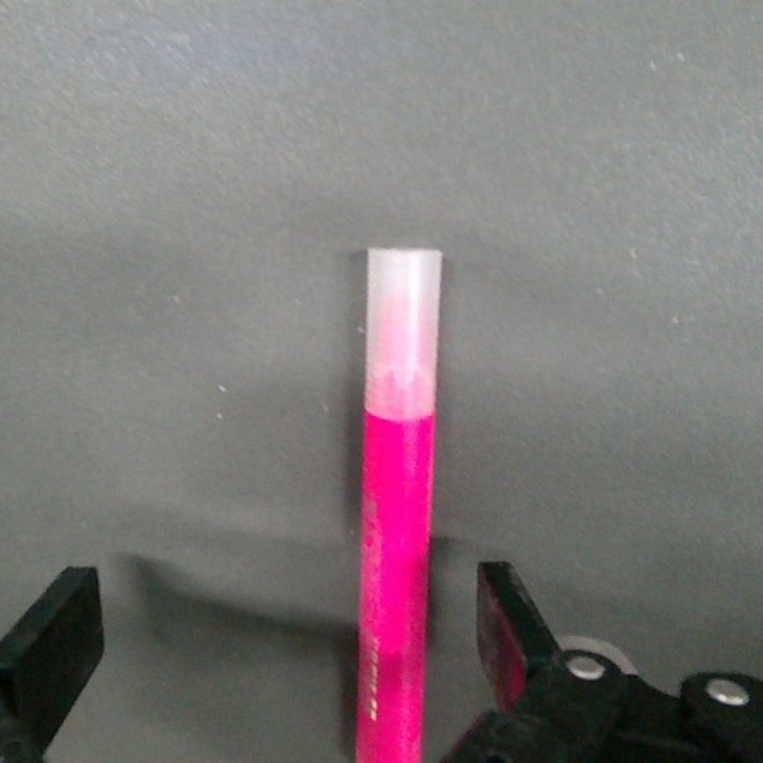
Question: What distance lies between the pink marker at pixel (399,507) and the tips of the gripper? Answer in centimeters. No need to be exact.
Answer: about 4 cm

